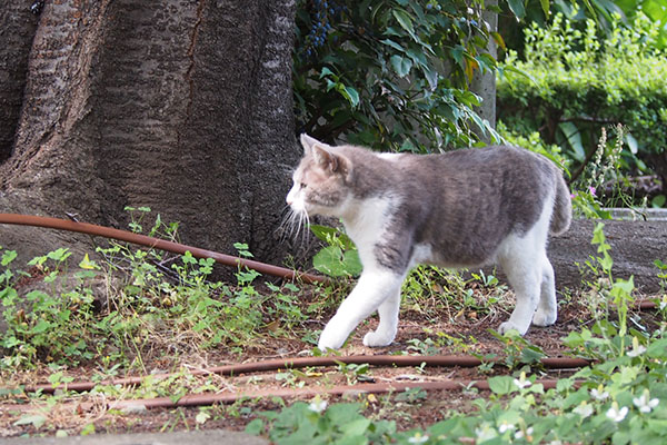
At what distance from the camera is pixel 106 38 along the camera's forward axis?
3781 millimetres

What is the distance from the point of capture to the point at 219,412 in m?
2.59

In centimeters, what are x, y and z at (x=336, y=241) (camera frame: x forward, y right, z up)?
(395, 1, -10)

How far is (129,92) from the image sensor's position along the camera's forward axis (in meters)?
3.86

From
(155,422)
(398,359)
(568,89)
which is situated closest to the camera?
(155,422)

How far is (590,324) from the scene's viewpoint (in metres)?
3.89

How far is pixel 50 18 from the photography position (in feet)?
12.7

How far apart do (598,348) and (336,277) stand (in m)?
1.44

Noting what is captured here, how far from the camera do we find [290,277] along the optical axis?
3.95 meters

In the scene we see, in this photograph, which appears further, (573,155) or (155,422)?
(573,155)

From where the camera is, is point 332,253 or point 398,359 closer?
point 398,359

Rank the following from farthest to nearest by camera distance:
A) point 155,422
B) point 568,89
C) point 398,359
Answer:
point 568,89
point 398,359
point 155,422

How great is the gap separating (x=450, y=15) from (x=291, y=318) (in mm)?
2199

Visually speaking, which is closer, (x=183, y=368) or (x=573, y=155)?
(x=183, y=368)

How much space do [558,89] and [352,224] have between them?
6417 millimetres

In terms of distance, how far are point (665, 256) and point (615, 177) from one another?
1.53 m

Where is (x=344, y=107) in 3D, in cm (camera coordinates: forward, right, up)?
(455, 6, 65)

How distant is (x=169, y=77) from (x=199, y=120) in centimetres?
25

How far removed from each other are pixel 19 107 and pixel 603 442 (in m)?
3.12

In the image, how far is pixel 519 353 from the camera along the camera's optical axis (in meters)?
3.03

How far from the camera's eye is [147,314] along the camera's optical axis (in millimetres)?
3434

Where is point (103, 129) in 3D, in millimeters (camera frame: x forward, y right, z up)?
(3875, -1108, 448)

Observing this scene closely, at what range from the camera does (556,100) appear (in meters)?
9.09
